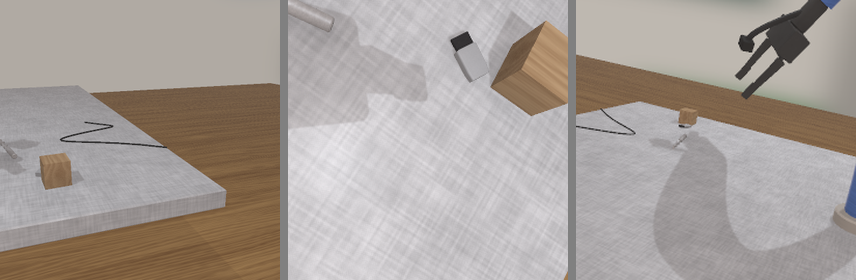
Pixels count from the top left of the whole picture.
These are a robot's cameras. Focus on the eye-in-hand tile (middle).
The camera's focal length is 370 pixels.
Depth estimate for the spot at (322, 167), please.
About 225 millimetres.
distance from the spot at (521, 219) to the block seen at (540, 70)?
About 104 millimetres.
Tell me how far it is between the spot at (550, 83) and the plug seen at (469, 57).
About 57 millimetres.
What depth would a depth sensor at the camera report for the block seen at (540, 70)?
About 242 millimetres.
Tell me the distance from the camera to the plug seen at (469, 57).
About 262 millimetres.
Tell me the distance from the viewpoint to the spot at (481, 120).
About 267 millimetres.
